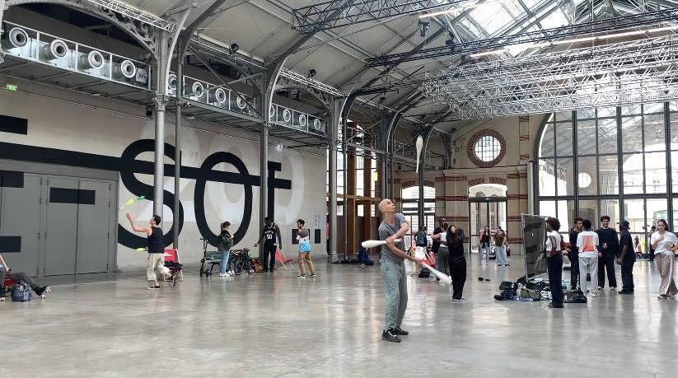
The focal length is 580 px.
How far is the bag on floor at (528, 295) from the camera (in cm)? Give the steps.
Edge pixels: (519, 292), (540, 296)
Actual size ≈ 38.6 cm
Size in the image = √((540 − 519)² + (296 − 292)²) = 21 px
Depth = focal length × actual size ÷ size in the image = 580 × 38.6 ÷ 21 = 1066.1 cm
